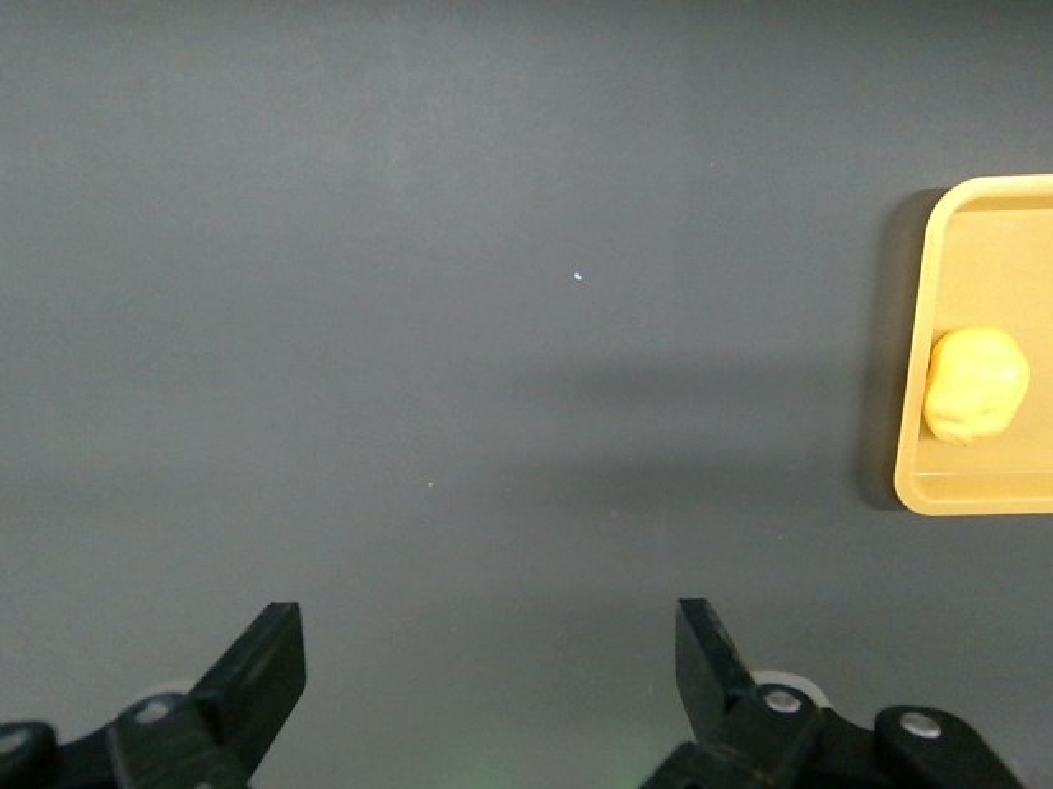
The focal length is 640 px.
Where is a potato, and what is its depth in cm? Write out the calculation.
Pixel: (974, 383)
Opposite edges: (970, 442), (984, 328)
Size in pixels = √((984 − 970)² + (442 − 328)²) = 115 px
Real size ≈ 8.6 cm
Depth = focal length × real size ÷ size in pixels = 640 × 8.6 ÷ 115 = 47.9 cm
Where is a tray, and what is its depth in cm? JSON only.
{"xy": [988, 265], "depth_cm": 48.8}
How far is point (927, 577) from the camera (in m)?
0.566
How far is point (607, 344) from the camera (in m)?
0.514
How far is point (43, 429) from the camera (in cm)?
54.3
